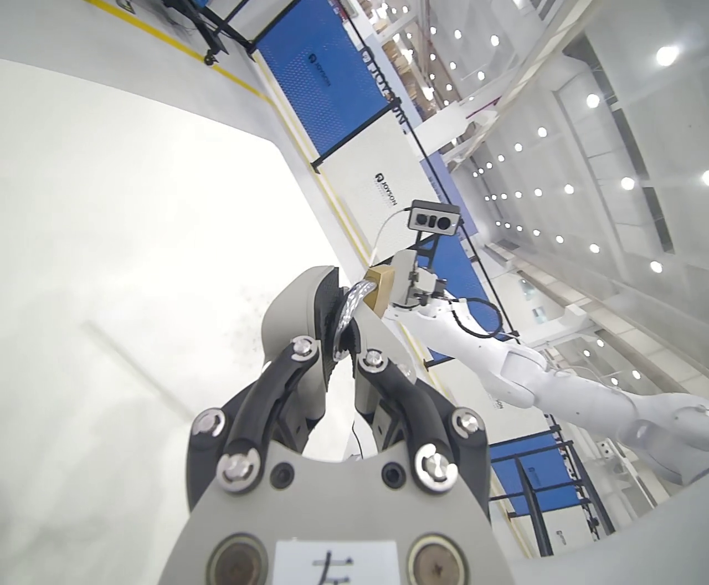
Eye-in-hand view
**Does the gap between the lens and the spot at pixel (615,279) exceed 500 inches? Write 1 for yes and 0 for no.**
0

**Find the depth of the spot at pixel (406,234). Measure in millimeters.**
3029 millimeters

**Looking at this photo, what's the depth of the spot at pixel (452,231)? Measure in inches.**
13.8 inches

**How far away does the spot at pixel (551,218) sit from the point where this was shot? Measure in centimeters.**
583.1 centimeters

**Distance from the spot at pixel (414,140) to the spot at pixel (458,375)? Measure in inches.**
114.8 inches

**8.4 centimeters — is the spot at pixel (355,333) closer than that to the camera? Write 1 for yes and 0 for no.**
0

